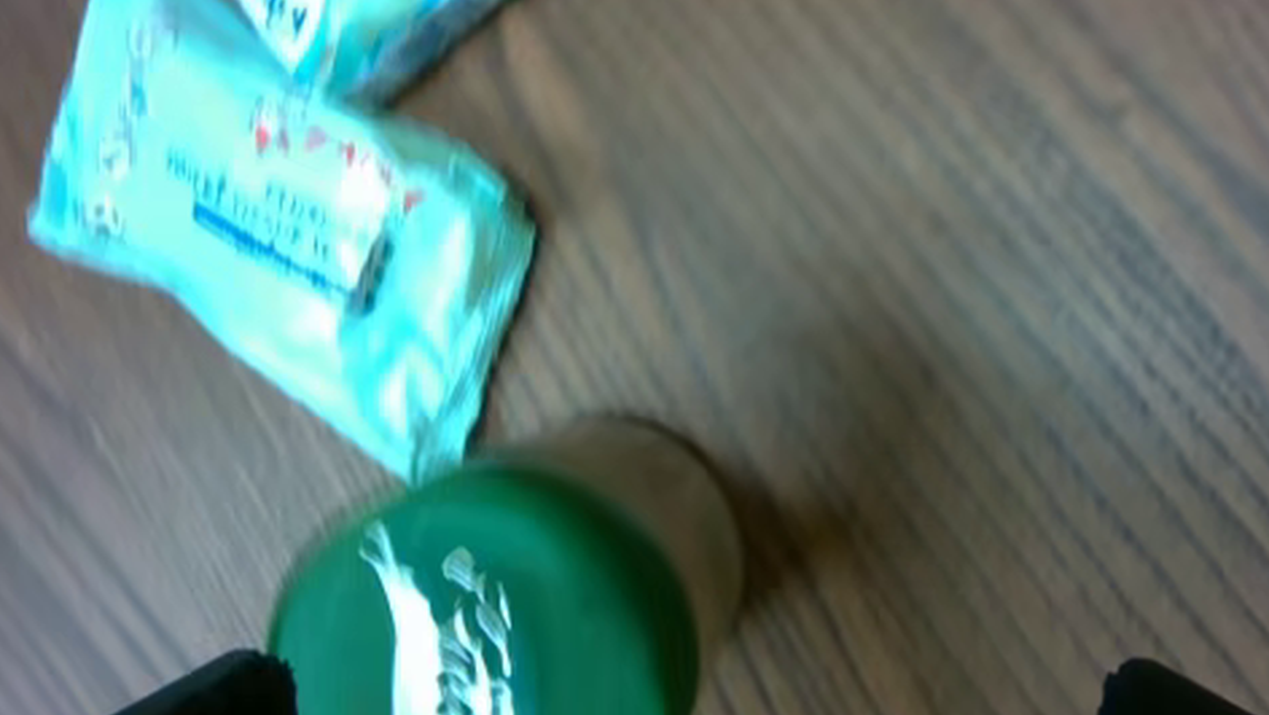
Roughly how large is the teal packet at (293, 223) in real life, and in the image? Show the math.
Real size ≈ 12.5 cm
Endpoints: (71, 82), (496, 351)
Size in pixels = √((496 - 71)² + (351 - 82)²) = 503 px
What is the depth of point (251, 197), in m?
0.193
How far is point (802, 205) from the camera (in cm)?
20.0
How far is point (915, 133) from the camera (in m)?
0.195
